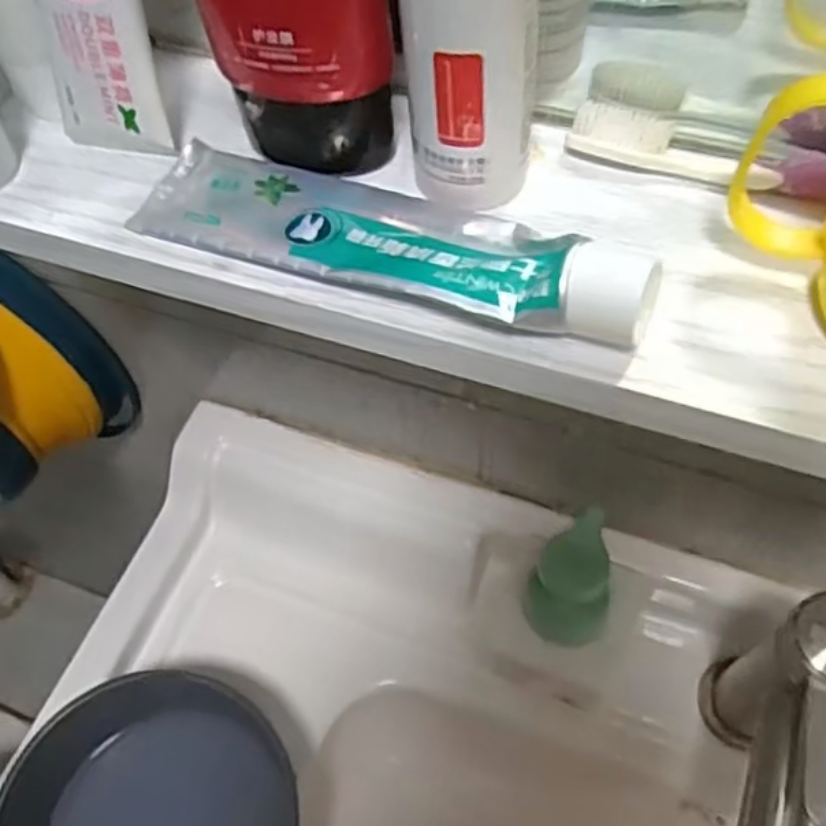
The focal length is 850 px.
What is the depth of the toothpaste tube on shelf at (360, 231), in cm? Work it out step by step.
Edges: (157, 184), (653, 309)
Actual span: about 15.2 cm
Apparent span = sqrt((653 - 157)^2 + (309 - 184)^2) = 512 px
Distance = focal length * actual span / apparent span = 850 * 15.2 / 512 = 25.2 cm
